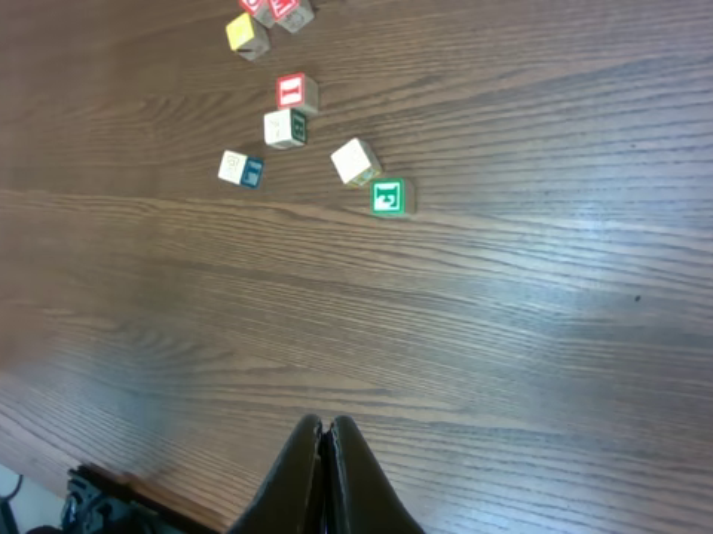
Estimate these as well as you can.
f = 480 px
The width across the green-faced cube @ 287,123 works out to four centimetres.
